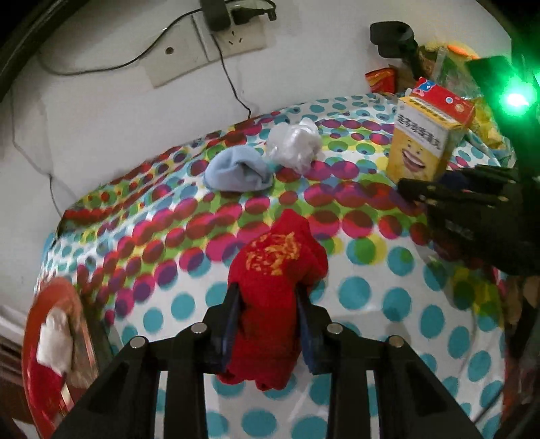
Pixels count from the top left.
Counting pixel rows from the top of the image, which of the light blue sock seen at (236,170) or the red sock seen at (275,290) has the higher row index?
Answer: the red sock
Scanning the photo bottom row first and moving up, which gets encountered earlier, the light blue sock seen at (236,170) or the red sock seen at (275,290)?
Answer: the red sock
